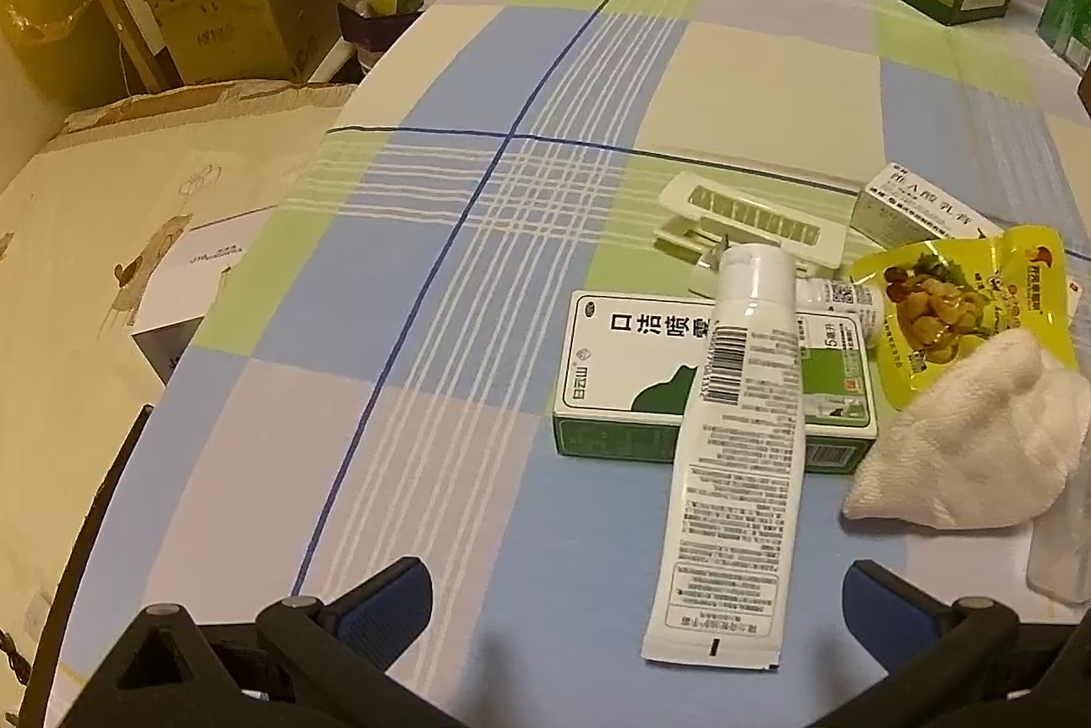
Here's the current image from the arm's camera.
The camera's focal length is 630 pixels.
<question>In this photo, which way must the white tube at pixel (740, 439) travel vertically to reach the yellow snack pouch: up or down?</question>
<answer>up</answer>
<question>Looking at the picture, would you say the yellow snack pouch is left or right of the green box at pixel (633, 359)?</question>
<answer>right</answer>
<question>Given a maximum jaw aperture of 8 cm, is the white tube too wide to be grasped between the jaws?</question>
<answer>no</answer>
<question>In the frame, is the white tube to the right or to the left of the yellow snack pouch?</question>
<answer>left</answer>
